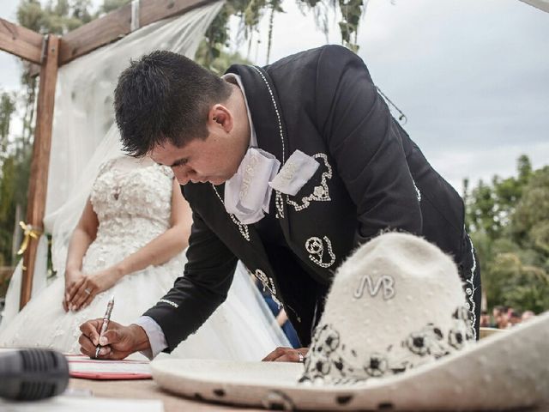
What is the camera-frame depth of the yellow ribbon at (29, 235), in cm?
387.9
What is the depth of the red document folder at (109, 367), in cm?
104.4
